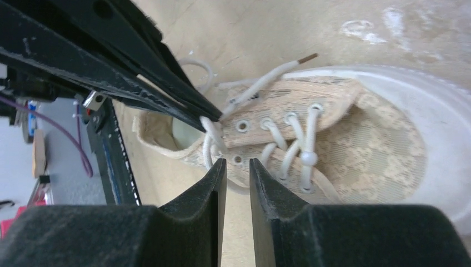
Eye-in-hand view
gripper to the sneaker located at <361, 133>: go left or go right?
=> Right
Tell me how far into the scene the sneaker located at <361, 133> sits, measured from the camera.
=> Around 5.3 inches
